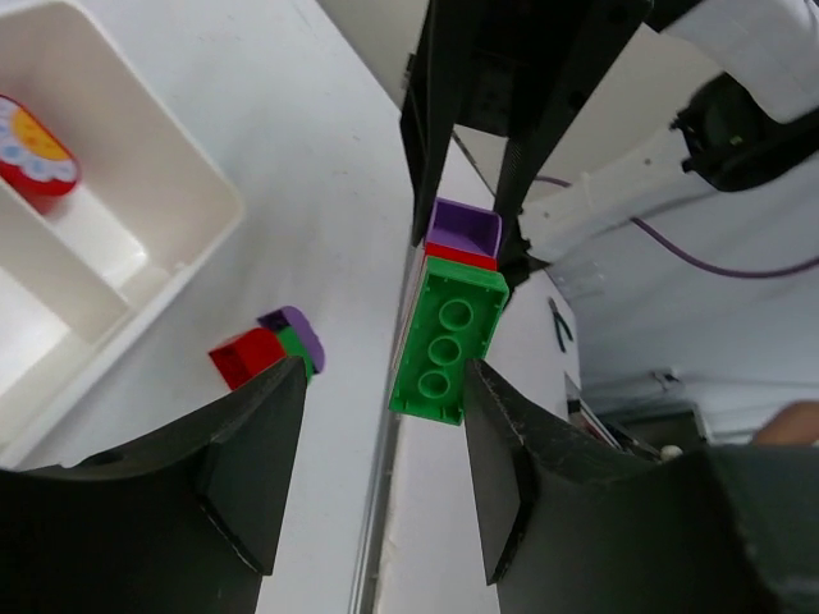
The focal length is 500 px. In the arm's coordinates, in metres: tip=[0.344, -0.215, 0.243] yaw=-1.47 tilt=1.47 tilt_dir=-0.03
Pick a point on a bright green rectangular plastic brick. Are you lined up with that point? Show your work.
Bright green rectangular plastic brick: at (462, 297)
Where the gripper would land, going straight down: (55, 470)
Error right in the picture ≈ 0.036 m
Error up in the picture ≈ 0.040 m
Picture right, in the arm's axes = (cos(yaw), sin(yaw)) = (cos(-1.47), sin(-1.47)) = (0.101, -0.995)
Picture up, in the arm's axes = (-sin(yaw), cos(yaw)) = (0.995, 0.101)
Move = error right × picture right + error up × picture up = 0.036 × (0.101, -0.995) + 0.040 × (0.995, 0.101) = (0.043, -0.032) m
Goal = tip + move = (0.344, -0.215) + (0.043, -0.032) = (0.387, -0.247) m
Distance to move = √(0.043² + (-0.032)²) = 0.054 m
Lined up (within 0.02 m)? 0.054 ≥ 0.02, so no
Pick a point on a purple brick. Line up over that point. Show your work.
Purple brick: at (458, 227)
Where the gripper would land, going straight down: (55, 470)
Error right in the picture ≈ 0.054 m
Error up in the picture ≈ 0.091 m
Picture right, in the arm's axes = (cos(yaw), sin(yaw)) = (cos(-1.47), sin(-1.47)) = (0.101, -0.995)
Picture up, in the arm's axes = (-sin(yaw), cos(yaw)) = (0.995, 0.101)
Move = error right × picture right + error up × picture up = 0.054 × (0.101, -0.995) + 0.091 × (0.995, 0.101) = (0.096, -0.045) m
Goal = tip + move = (0.344, -0.215) + (0.096, -0.045) = (0.440, -0.260) m
Distance to move = √(0.096² + (-0.045)²) = 0.106 m
Lined up to begin with (within 0.02 m)? 0.106 ≥ 0.02, so no
